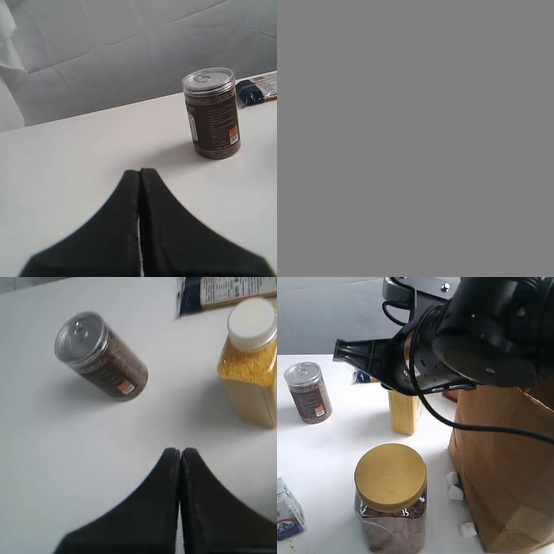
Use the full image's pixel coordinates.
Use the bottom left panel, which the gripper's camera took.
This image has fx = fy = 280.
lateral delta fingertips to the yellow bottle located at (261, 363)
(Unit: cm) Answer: right 7.5 cm
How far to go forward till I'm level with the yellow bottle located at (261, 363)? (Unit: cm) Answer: 14.6 cm
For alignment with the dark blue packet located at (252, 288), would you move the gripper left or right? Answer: right
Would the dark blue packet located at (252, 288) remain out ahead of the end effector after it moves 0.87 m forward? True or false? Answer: false
